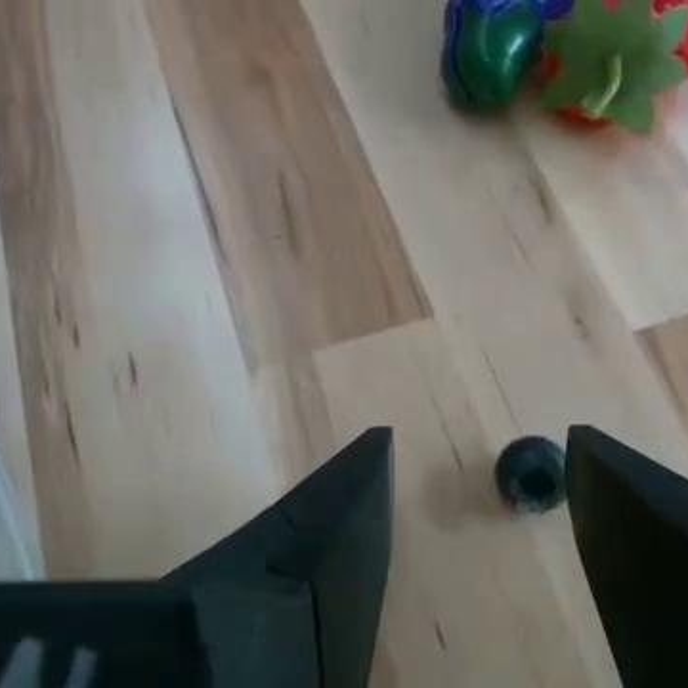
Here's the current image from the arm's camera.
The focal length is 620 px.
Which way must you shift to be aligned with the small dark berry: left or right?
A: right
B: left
A
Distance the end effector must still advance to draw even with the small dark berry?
13 mm
